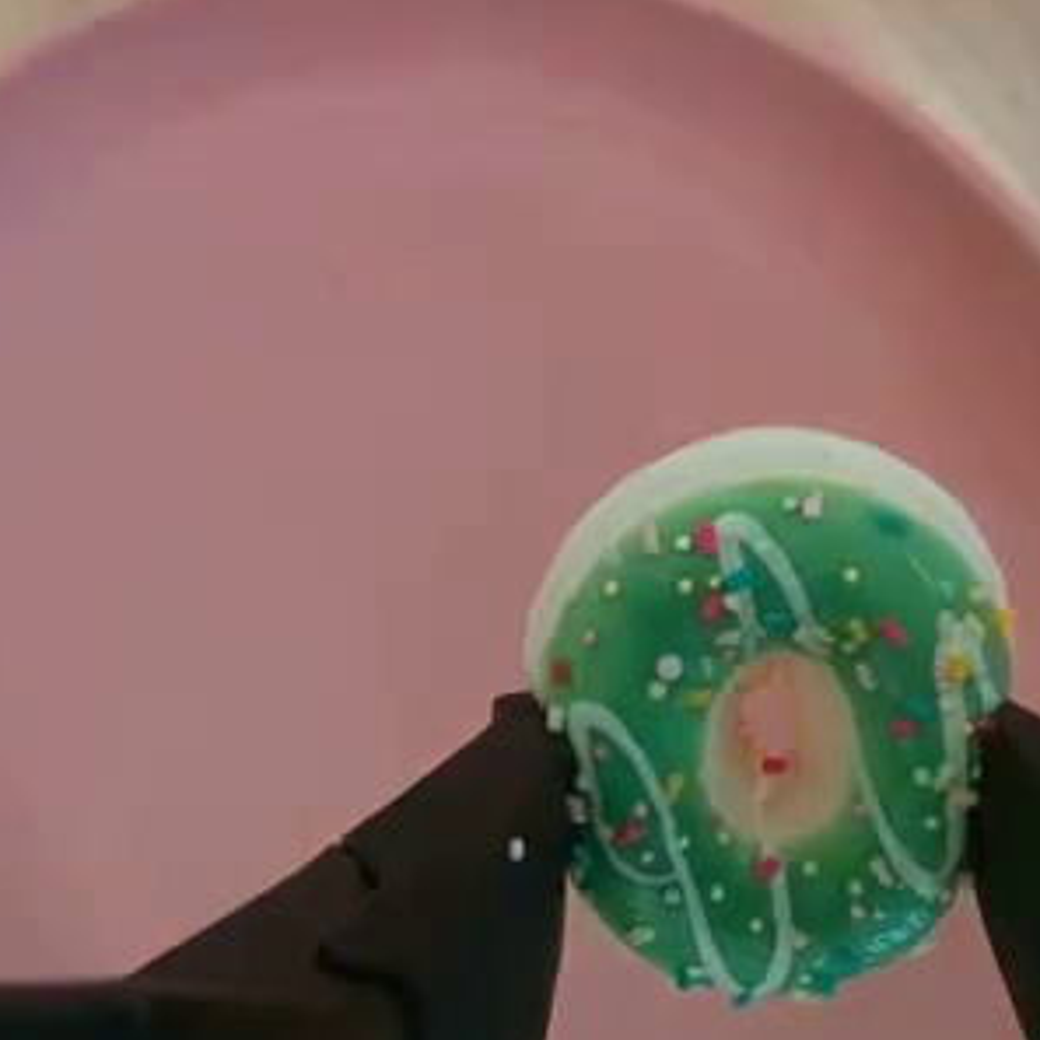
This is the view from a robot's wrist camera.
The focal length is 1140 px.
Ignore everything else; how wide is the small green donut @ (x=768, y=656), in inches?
1.6 in
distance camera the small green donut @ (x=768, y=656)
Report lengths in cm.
9.5 cm
